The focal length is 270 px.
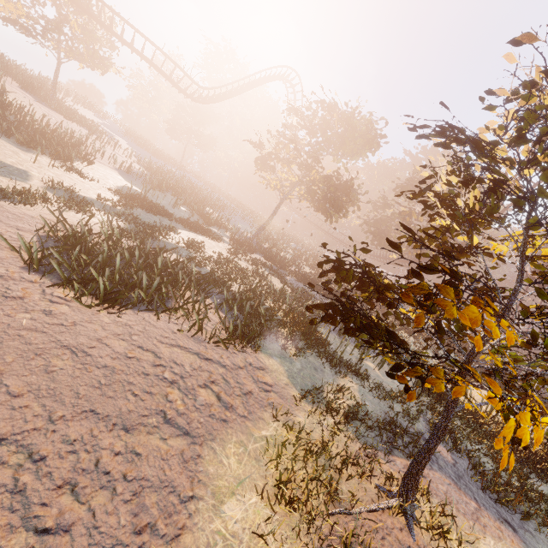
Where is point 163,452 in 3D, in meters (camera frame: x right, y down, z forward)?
(-1.68, 2.73, 4.20)

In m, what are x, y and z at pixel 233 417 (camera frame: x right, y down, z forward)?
(-0.83, 2.91, 5.56)

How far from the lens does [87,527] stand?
119 inches

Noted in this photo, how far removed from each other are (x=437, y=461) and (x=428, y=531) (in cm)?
281

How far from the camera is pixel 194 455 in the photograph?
14.6 ft

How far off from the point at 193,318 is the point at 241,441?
12.5 ft

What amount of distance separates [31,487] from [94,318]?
3346 mm

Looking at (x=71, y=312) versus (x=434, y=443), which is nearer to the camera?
(x=434, y=443)

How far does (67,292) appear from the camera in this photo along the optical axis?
622 centimetres

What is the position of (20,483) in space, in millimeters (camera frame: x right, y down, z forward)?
(-2754, 2271, 2973)

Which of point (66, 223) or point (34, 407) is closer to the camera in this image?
point (34, 407)

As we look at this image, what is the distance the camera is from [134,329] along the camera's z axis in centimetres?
618

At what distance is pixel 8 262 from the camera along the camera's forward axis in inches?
244

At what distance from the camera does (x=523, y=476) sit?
8.69 meters

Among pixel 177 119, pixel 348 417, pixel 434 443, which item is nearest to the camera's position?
pixel 434 443

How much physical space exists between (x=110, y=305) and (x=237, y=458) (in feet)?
13.9

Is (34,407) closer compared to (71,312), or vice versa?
(34,407)

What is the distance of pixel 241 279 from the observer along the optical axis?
1433 cm

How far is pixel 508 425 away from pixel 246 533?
3.66m

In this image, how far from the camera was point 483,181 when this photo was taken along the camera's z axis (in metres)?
3.99

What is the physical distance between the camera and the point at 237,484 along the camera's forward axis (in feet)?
14.4

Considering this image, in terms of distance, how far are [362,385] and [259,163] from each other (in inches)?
888

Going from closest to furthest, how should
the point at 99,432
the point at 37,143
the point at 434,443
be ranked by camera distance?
the point at 99,432, the point at 434,443, the point at 37,143
